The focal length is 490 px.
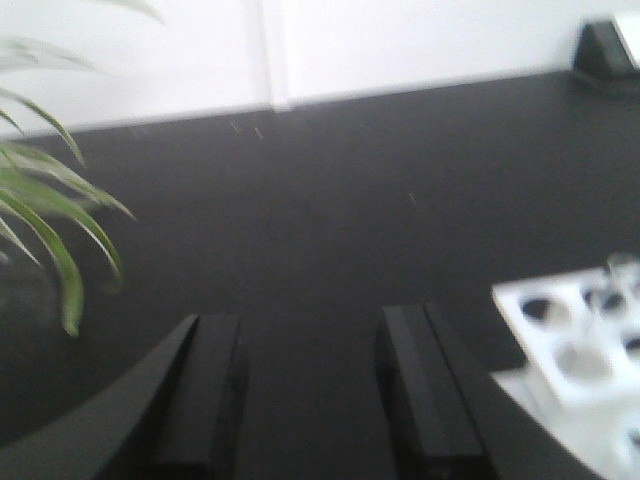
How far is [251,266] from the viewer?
0.436m

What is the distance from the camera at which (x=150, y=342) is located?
0.372m

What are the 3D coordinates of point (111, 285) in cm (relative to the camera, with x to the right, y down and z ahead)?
(-17.1, 5.9, 42.8)

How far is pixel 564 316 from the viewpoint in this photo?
0.251m

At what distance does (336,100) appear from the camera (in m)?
0.708

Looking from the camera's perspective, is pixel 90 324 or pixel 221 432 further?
pixel 90 324

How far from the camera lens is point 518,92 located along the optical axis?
27.24 inches

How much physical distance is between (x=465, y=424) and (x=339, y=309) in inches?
12.30

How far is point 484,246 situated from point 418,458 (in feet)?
1.274

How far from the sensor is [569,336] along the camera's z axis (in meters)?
0.237

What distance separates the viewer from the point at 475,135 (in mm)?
601

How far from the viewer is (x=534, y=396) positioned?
302 mm

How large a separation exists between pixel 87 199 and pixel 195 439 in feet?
1.659

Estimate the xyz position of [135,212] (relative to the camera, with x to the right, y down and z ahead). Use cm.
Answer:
(-18.2, -0.5, 51.6)

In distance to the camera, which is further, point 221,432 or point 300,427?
point 300,427

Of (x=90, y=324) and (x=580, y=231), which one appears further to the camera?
(x=580, y=231)

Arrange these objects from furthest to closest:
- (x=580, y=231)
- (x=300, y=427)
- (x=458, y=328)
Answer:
1. (x=580, y=231)
2. (x=458, y=328)
3. (x=300, y=427)

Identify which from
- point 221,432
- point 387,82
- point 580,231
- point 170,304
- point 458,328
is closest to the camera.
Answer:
point 221,432

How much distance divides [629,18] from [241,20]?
54.4 centimetres

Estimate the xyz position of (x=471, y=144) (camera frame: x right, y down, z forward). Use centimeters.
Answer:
(19.0, -8.6, 58.3)

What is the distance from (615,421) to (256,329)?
232 millimetres

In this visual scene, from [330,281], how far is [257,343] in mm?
85

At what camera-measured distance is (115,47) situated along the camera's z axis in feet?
2.089
